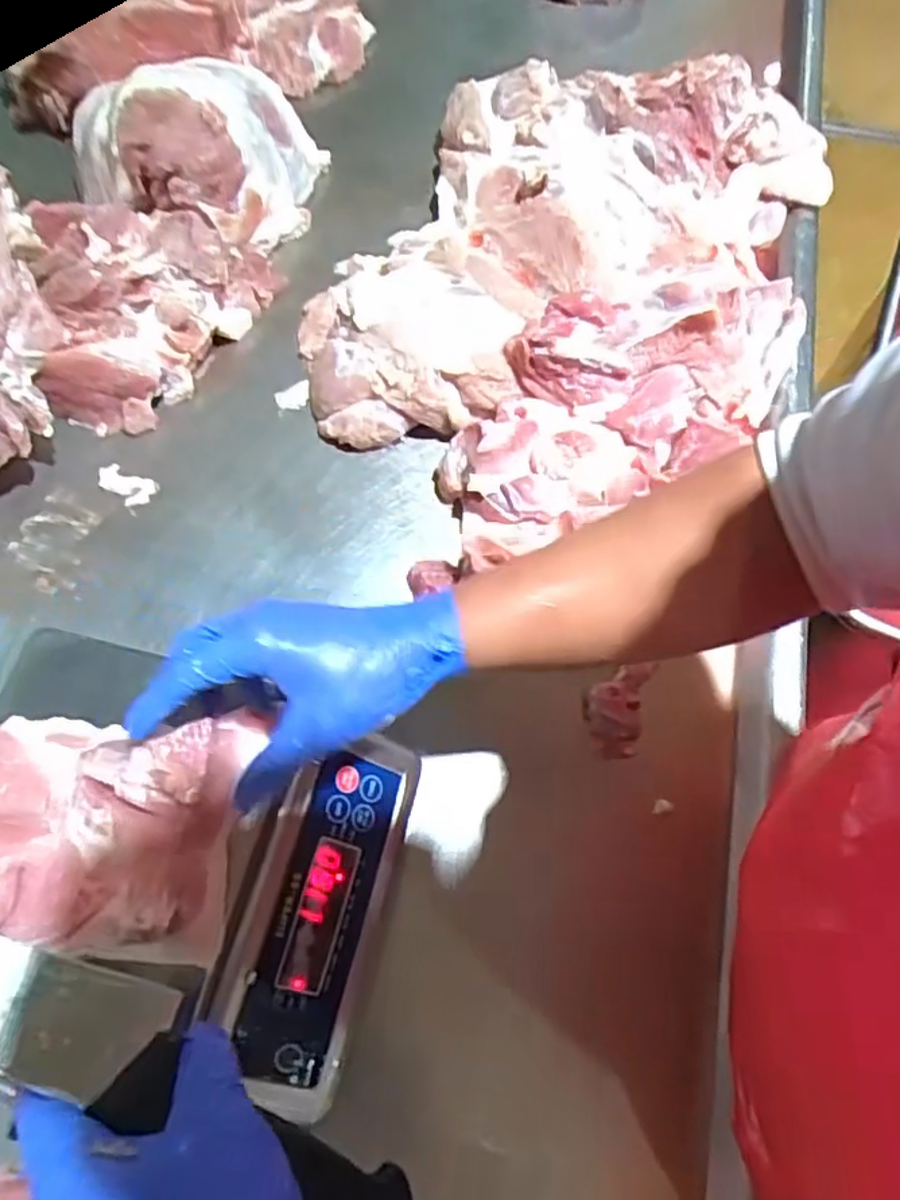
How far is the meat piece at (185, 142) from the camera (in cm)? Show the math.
Endpoints: (72, 151), (329, 152)
Physical size ~ 25.2 cm
Apparent size = sqrt((329 - 72)**2 + (152 - 151)**2) = 257 px
Focal length ~ 750 px
Depth = focal length * physical size / apparent size = 750 * 25.2 / 257 = 73.5 cm
